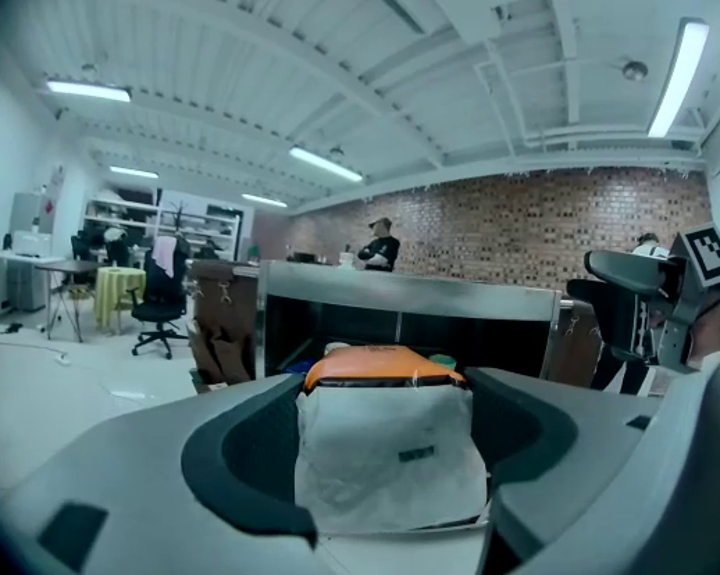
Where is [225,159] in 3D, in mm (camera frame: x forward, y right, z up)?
(3310, -2646, 2367)

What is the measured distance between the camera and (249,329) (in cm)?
53.7

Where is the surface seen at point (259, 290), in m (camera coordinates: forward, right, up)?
(0.494, -0.243, -0.011)

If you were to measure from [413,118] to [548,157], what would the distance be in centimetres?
168.8

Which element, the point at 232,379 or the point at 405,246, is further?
the point at 405,246

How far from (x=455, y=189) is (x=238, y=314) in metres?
3.040

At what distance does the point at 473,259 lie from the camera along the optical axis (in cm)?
244.8

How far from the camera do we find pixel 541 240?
180.8cm

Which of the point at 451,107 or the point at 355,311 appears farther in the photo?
the point at 451,107

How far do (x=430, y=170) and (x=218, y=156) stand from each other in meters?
3.895

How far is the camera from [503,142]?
194.9 cm

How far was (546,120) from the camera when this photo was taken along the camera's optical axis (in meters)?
1.300

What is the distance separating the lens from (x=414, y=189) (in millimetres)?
3124

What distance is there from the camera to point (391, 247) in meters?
2.335

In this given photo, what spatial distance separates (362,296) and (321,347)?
430 mm

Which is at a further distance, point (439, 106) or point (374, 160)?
point (374, 160)

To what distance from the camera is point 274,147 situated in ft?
9.127

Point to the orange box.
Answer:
(384, 365)
